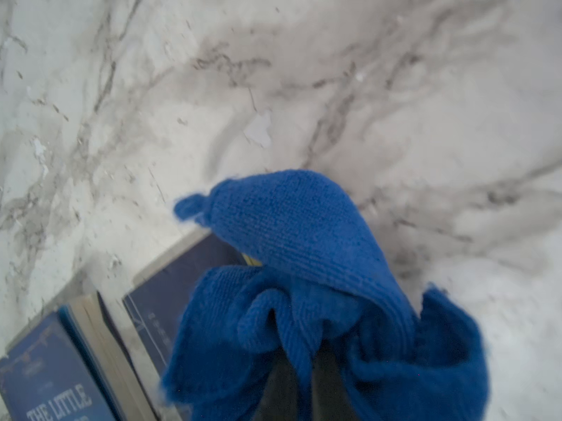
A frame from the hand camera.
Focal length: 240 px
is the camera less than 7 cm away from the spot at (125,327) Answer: No.
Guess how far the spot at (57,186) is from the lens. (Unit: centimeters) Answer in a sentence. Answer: The estimated depth of the spot at (57,186) from the camera is 17 cm.
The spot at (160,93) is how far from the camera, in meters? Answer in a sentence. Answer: Measured from the camera, the spot at (160,93) is 0.13 m away.
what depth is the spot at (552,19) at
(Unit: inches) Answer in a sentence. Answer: In camera coordinates, the spot at (552,19) has a depth of 3 in.
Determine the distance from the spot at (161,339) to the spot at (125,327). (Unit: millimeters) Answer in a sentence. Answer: Measured point to point, the spot at (161,339) and the spot at (125,327) are 42 mm apart.
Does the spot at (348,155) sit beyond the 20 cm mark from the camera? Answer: No.
